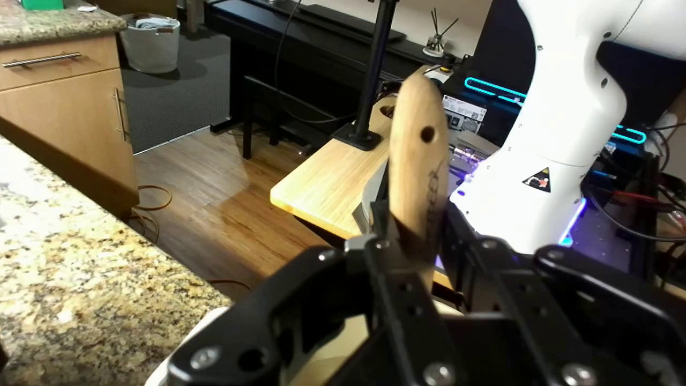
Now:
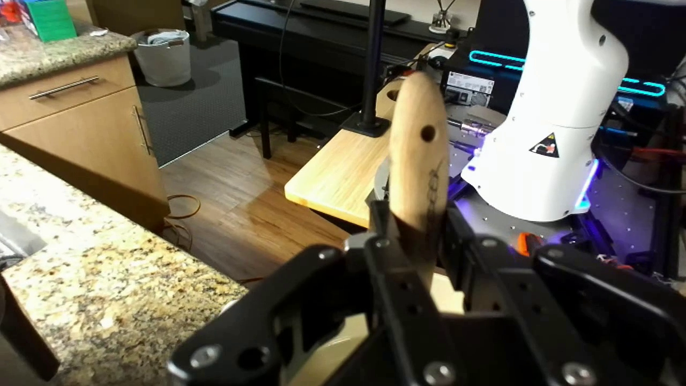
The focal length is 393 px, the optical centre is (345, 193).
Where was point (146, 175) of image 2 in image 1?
[119, 161]
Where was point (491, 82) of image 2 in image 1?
[483, 110]
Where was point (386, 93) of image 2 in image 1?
[379, 107]
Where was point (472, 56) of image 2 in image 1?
[468, 82]
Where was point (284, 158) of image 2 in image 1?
[264, 160]
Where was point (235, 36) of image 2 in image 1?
[229, 32]
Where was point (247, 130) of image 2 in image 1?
[229, 127]
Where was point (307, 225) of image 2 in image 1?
[280, 230]
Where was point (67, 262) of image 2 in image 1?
[27, 246]
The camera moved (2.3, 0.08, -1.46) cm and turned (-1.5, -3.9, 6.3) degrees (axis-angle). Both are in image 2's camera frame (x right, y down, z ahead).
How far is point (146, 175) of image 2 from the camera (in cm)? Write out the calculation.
In image 1: (119, 161)
Lens distortion: small
With the camera's turn undone = (119, 161) rotated by (1.5, 3.9, -6.3) degrees = (150, 175)
Disparity in x = 150 - 146 = 4 px, too small to triangulate
Depth by eye ≈ 154.4 cm
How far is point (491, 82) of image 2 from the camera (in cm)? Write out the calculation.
In image 1: (483, 110)
Lens distortion: small
With the camera's turn undone = (483, 110) rotated by (1.5, 3.9, -6.3) degrees = (504, 80)
Disparity in x = 504 - 491 = 13 px
Pixels from centre = 504 - 345 = 159 px
Depth = (focal length * move right - pixels from centre * move ahead) / disparity = (393 * 2.3 - 159 * (-1.46)) / 13 = (903.9 - (-232.14)) / 13 = 1136.04 / 13 = 87.4 cm
